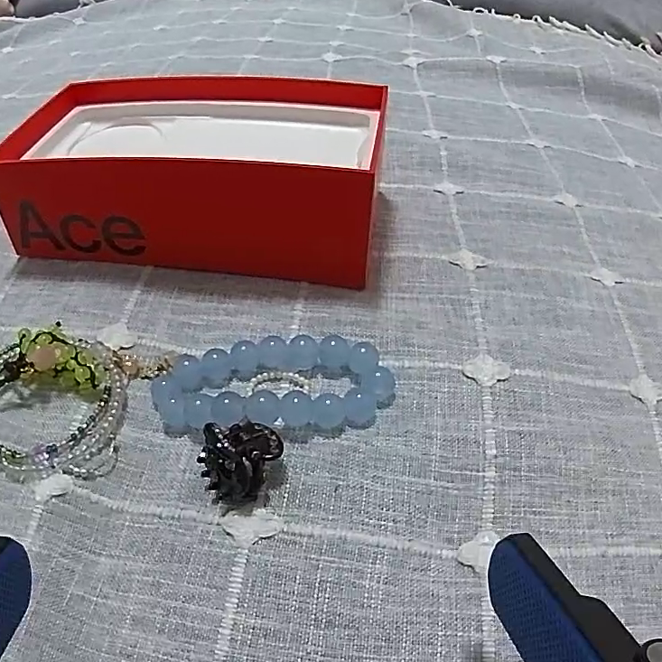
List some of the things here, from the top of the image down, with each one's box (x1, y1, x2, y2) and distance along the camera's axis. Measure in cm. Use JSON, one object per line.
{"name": "blue bead bracelet", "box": [152, 334, 396, 433], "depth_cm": 20.0}
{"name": "black hair claw clip", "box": [198, 420, 284, 505], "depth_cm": 16.6}

